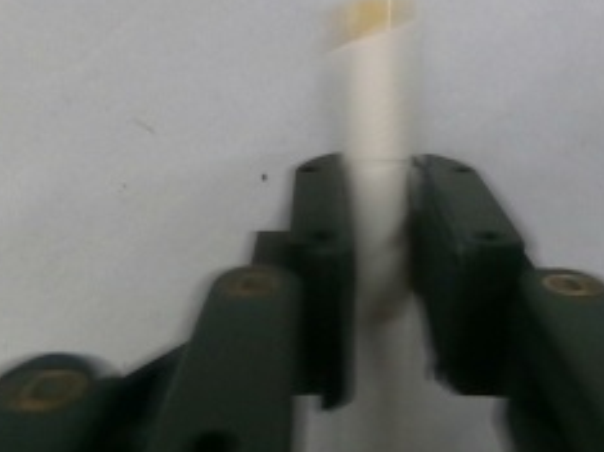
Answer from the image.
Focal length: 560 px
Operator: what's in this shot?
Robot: A blurry view of dark gripper fingers around a white stick-like object with a yellowish end, over a pale surface with a few small specks.
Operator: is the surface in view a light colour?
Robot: Yes, it's pale grey or white.
Operator: Give me the range from the camera to pixel x=363, y=435. I need it in inches.
Robot: About 3.8 in from the camera.
Operator: Would pixel x=29, y=227 be more than 6 in from the camera in this shot?
Robot: No.
Operator: Let me know the depth of the white stick seen at x=376, y=114. I need it in inches.
Robot: It's roughly 3.6 in from the lens.
Operator: distance between the white stick seen at x=376, y=114 and pixel x=284, y=181, in inches?
Robot: Approximately 0.9 in.
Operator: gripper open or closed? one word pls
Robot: Closed
